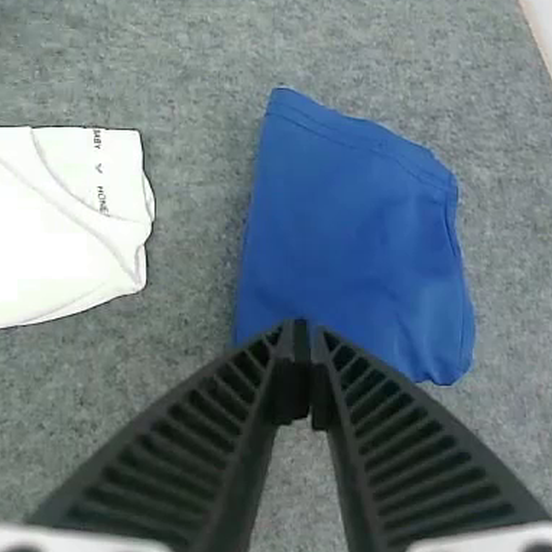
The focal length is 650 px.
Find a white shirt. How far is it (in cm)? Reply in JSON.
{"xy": [9, 226], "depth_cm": 33.2}
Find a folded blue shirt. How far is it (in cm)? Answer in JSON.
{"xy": [357, 233], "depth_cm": 40.0}
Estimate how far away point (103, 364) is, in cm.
33.0
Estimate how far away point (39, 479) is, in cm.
30.1
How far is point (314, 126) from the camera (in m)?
0.403
